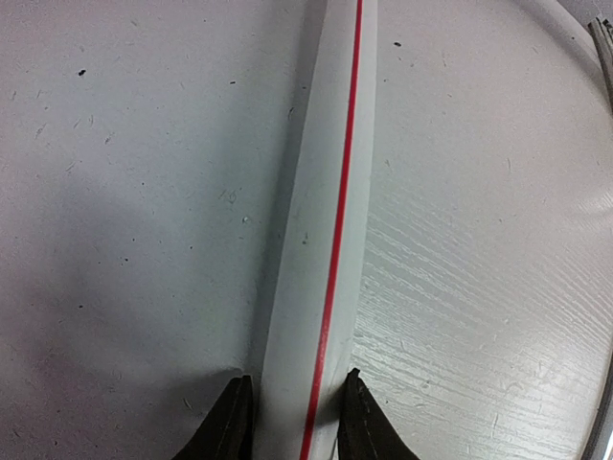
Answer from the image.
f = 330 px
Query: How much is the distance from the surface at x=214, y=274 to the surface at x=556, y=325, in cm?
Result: about 17.5 centimeters
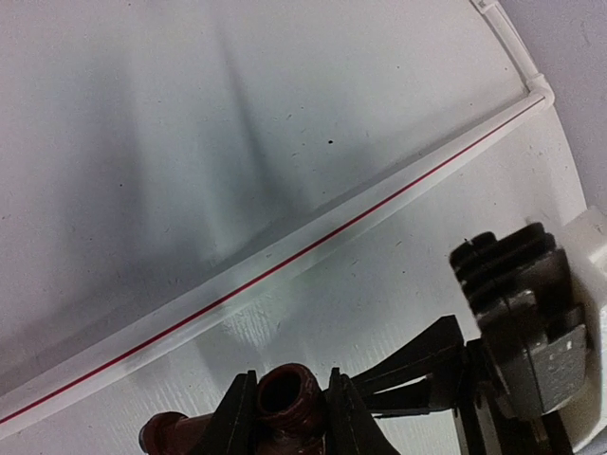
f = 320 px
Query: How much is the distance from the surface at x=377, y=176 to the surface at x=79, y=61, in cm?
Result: about 25.6 centimeters
